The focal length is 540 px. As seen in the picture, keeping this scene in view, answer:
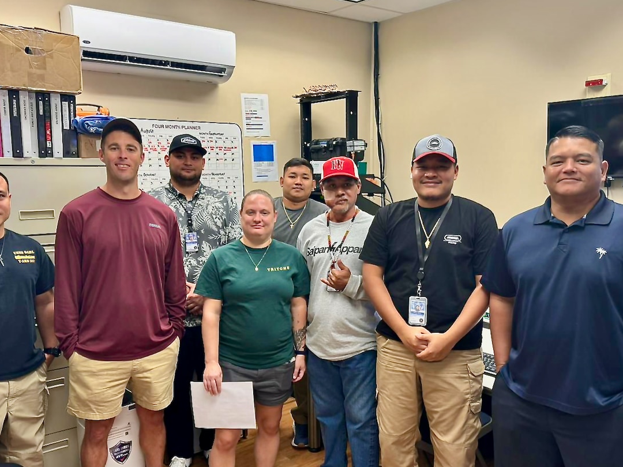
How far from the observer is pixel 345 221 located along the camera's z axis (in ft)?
7.90

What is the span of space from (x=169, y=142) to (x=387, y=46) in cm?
226

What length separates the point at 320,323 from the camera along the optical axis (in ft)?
7.70

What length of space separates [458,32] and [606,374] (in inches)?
135

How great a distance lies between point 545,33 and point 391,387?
294 centimetres

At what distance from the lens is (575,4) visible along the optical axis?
3.65 metres

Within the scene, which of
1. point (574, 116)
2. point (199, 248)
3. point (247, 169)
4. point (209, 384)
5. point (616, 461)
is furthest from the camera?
point (247, 169)

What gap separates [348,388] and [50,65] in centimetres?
200

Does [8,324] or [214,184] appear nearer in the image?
[8,324]

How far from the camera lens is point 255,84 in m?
4.35

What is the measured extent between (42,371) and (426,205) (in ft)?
5.96

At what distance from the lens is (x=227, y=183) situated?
4.22 metres

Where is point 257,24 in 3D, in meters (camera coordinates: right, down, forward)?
(-0.42, -1.64, 4.31)

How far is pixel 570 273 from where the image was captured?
5.38 feet

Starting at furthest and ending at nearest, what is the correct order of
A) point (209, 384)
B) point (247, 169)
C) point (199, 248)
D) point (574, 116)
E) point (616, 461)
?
point (247, 169) → point (574, 116) → point (199, 248) → point (209, 384) → point (616, 461)

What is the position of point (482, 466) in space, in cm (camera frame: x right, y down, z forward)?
(80, 108, 246)

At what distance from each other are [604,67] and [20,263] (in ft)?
11.8

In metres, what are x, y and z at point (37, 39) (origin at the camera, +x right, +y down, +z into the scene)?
(-1.23, -0.87, 2.47)

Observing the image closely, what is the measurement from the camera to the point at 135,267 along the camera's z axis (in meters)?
2.20

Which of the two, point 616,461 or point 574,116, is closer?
point 616,461

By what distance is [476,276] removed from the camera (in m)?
2.08

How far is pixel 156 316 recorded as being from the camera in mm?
2268

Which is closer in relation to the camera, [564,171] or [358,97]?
[564,171]
